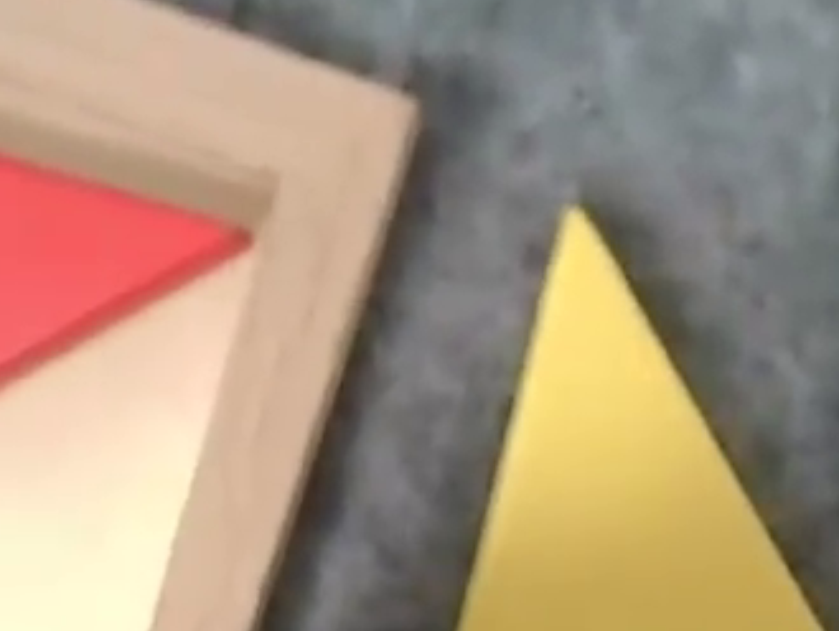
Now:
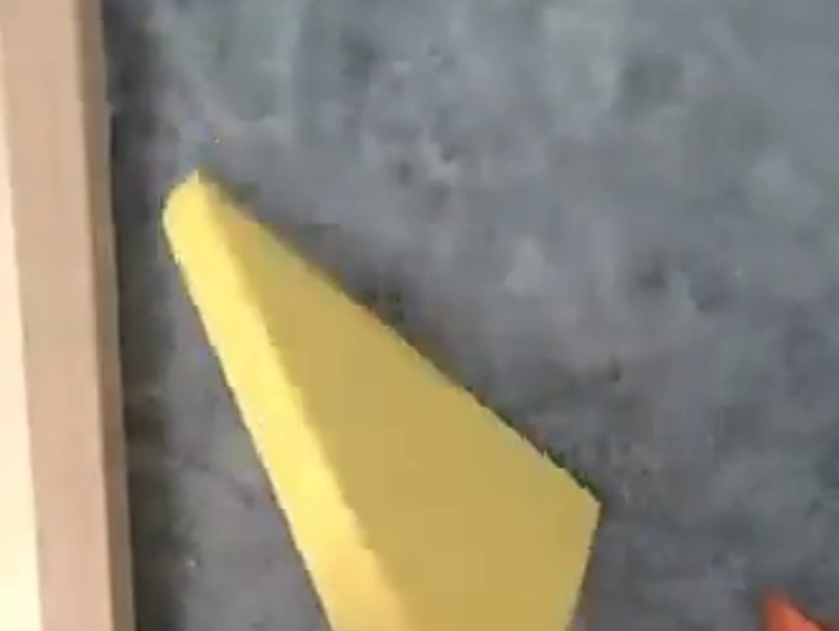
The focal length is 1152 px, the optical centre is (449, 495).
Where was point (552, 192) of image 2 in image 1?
[724, 292]
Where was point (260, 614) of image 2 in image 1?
out of view
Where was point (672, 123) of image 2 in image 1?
out of view
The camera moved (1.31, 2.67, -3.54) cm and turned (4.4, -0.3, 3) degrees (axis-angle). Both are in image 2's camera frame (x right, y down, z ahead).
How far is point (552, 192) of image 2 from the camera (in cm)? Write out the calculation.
Same point in image 1: (724, 292)
Lens distortion: small
Corrected for the turn = (724, 292) rotated by (-4.4, 0.3, -3) degrees = (719, 368)
Parallax in y = 368 − 192 = 176 px
Pixels from centre = 368 − 495 = -127 px
Depth = (focal length × move down − pixels from centre × move ahead) / parallax = (1152 × 2.67 − (-127) × (-3.54)) / 176 = (3075.84 − 449.58) / 176 = 2626.26 / 176 = 14.9 cm
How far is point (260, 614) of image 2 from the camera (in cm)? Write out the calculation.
Same point in image 1: out of view, so can't triangulate
Depth ≈ 15.9 cm
